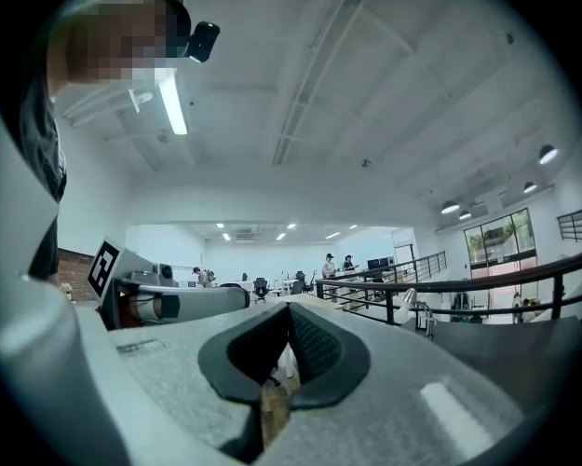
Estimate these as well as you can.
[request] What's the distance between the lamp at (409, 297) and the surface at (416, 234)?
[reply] 5.8 meters
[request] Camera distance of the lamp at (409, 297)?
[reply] 0.4 meters
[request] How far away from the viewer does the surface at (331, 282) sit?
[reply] 2.1 meters
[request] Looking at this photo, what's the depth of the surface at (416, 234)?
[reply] 4.3 meters
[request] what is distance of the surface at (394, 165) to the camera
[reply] 3.1 meters
